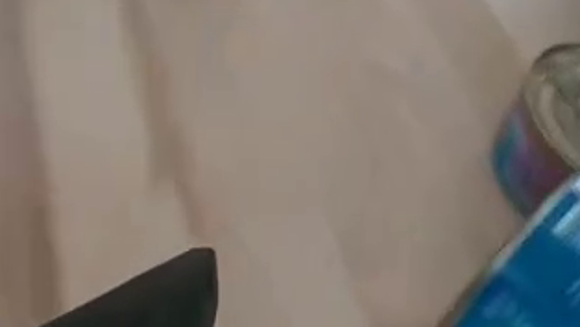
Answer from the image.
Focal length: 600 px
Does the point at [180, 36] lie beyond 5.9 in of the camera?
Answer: yes
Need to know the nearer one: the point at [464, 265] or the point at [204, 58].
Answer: the point at [464, 265]
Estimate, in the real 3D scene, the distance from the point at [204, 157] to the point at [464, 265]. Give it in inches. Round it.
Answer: 4 in
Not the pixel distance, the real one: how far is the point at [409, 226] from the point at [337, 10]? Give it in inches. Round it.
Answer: 5 in
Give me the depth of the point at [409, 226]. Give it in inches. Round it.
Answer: 9 in
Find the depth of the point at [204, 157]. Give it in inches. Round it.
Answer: 10 in
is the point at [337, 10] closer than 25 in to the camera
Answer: yes
